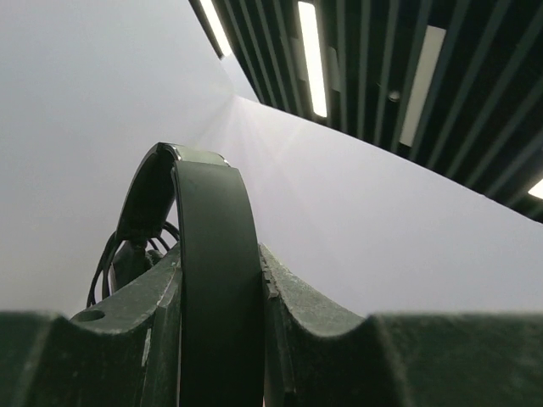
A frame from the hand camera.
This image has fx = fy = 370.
Pixel (506,63) sits 1.85 m from the camera.
Pixel (296,64) is at a depth of 2.96 m.
The range from the camera to pixel (294,223) is 0.85 m.
Pixel (486,158) lies at roughly 2.37 m from the camera.
Out of pixel (129,41) and pixel (408,103), the one further from the camera is pixel (408,103).
The z-distance from the camera to pixel (226,119) is 1.00 m.
Pixel (506,63) and pixel (226,119) sit about 1.55 m from each other.
